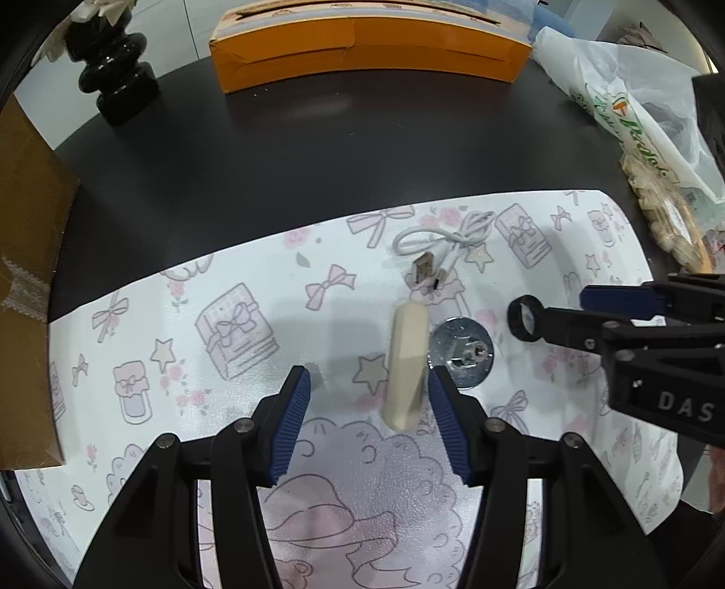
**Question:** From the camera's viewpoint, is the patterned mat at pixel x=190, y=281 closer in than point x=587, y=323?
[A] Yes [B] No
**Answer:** B

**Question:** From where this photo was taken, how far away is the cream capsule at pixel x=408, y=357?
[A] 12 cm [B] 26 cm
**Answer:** A

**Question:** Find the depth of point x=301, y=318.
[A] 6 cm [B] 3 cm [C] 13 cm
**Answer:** C

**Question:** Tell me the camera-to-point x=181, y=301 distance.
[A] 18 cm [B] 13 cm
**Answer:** B

